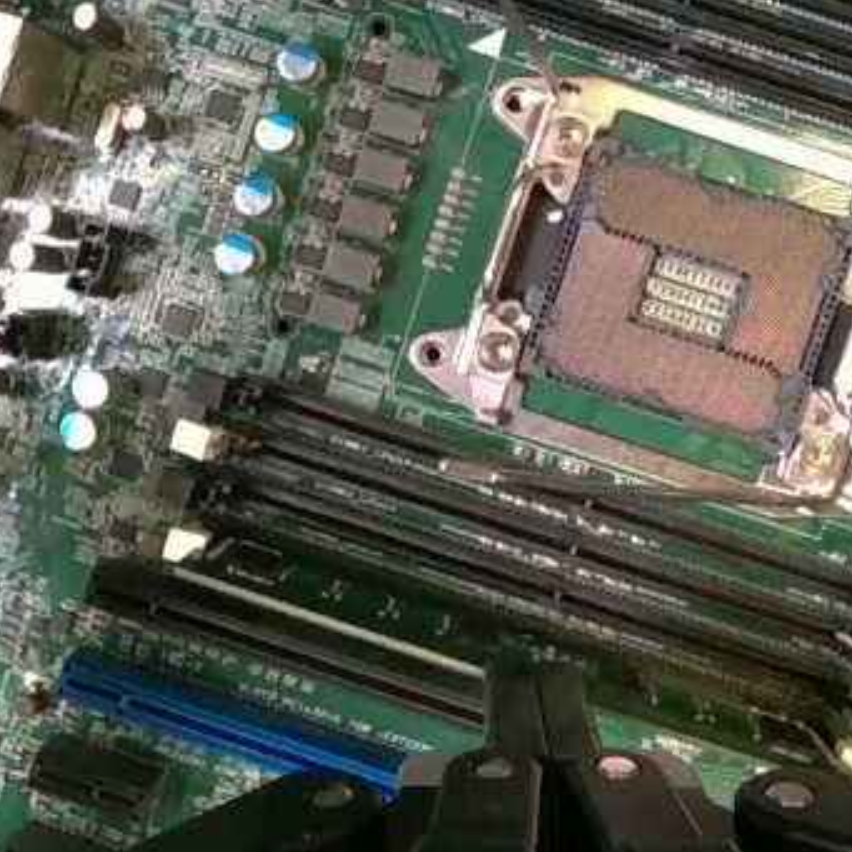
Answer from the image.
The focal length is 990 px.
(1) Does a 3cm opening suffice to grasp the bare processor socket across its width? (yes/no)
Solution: No
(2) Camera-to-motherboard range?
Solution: 20.9cm
